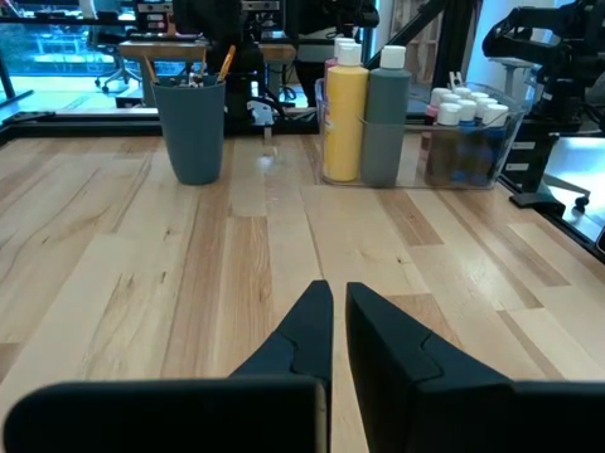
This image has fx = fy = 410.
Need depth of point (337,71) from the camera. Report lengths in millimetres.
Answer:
475 mm
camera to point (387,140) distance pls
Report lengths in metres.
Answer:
0.498 m
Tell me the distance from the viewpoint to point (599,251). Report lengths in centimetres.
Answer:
39.3 cm
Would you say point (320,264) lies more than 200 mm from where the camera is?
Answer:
yes
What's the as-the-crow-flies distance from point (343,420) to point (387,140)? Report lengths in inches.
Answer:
13.7 in
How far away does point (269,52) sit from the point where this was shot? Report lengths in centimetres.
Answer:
181.8 cm
